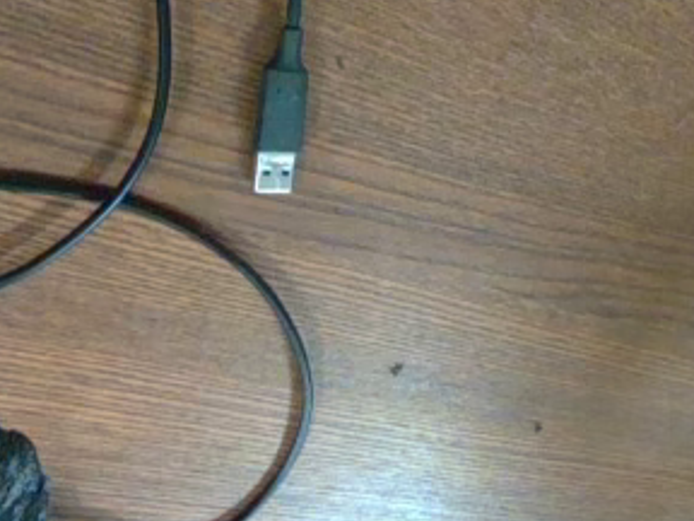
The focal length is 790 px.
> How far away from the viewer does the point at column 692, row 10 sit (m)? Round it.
The camera is 0.27 m from the point at column 692, row 10.
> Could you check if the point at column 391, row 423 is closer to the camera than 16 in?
yep
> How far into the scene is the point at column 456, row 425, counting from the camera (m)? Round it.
It's about 0.30 m away.
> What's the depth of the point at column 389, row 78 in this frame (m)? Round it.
It's roughly 0.25 m from the lens.
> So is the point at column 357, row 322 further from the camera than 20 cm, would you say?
yep
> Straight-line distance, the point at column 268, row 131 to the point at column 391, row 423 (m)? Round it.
That's roughly 0.12 m.
